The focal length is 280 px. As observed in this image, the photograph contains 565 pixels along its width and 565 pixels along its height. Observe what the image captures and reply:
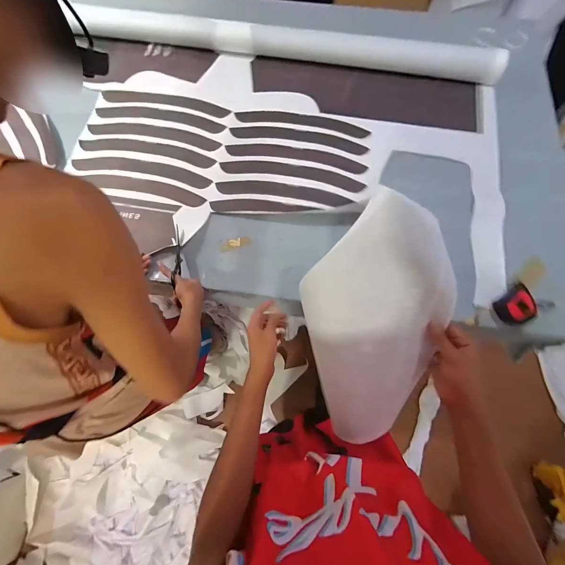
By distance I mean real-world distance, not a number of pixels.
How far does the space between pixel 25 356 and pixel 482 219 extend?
105.1 cm

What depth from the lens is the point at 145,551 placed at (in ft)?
3.63

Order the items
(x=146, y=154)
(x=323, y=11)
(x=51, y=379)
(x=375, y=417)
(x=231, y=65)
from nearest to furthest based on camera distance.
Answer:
(x=51, y=379)
(x=375, y=417)
(x=146, y=154)
(x=231, y=65)
(x=323, y=11)

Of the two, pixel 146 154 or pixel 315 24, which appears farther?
pixel 315 24

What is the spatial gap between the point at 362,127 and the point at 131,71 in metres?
0.85

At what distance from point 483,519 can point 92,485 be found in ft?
4.68

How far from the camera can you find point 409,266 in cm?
40.2

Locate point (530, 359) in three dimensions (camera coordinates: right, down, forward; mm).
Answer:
(1151, 359, 1299)

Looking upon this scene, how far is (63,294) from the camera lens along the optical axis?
266 millimetres

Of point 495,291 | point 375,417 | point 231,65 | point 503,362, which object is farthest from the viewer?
point 503,362

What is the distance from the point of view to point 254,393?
45.5 centimetres

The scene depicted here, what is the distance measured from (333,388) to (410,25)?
4.597 ft

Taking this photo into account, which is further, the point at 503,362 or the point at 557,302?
the point at 503,362

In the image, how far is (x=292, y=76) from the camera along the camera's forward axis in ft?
3.40

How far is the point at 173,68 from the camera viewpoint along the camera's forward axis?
103.5 cm

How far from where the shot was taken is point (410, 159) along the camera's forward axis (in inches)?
34.39

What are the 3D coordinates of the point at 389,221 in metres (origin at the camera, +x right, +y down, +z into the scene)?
(0.149, -0.084, 0.391)

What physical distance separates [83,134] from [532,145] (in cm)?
156.3

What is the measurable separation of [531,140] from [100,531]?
2.21 m

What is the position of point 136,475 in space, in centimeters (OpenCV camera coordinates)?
(-61.3, 81.4, 118.6)

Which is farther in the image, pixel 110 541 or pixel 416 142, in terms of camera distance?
pixel 110 541

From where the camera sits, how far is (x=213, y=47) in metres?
1.05

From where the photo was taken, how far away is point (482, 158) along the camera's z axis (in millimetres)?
834
